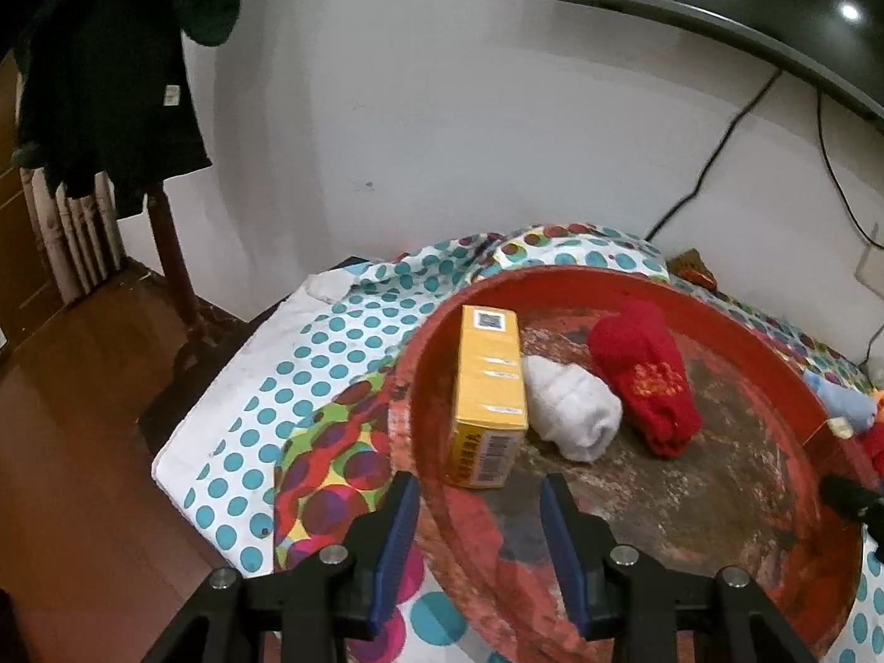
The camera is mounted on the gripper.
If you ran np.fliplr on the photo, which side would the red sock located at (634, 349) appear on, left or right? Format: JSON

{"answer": "left"}

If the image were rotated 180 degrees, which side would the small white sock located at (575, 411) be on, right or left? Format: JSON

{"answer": "left"}

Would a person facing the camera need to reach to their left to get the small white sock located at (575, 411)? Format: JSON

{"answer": "yes"}

